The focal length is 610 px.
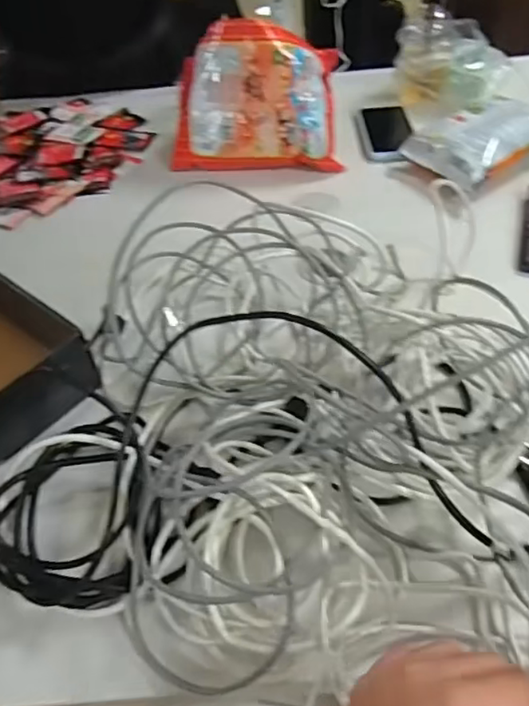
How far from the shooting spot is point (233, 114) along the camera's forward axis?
2.647ft

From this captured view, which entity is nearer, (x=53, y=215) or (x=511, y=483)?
(x=511, y=483)

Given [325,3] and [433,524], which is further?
[325,3]

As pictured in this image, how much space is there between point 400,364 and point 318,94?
17.29 inches

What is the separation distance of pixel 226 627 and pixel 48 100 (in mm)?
1009

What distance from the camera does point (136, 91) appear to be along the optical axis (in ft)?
3.728

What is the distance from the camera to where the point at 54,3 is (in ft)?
3.383

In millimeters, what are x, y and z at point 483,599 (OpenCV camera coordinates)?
(157, 175, 445)

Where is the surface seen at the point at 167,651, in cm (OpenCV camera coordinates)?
(-6.6, 20.5, 44.2)

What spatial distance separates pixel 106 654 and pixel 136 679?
3.3 cm

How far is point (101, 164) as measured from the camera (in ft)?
2.936

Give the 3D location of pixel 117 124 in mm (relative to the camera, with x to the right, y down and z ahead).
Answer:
(-239, -374, 984)

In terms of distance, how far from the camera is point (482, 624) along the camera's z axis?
43.5cm

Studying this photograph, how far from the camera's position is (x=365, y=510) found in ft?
1.608

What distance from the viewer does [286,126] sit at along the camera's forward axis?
807 millimetres

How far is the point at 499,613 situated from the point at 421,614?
54 millimetres

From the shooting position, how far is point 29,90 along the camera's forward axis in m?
1.092

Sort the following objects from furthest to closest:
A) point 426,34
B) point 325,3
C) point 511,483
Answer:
point 325,3 → point 426,34 → point 511,483

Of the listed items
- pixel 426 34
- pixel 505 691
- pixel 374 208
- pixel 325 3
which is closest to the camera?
pixel 505 691

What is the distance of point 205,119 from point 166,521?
22.82 inches

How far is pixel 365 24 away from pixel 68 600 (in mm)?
2293

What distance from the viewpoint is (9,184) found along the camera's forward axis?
87.1 cm

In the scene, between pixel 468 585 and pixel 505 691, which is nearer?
pixel 505 691
